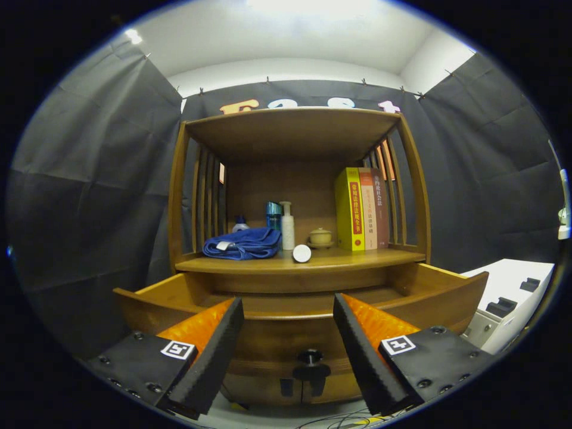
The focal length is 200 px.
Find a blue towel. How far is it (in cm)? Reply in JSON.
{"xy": [254, 243], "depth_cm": 47.8}
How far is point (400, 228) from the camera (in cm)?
46.2
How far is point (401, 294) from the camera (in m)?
0.40
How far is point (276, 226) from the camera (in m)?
0.68
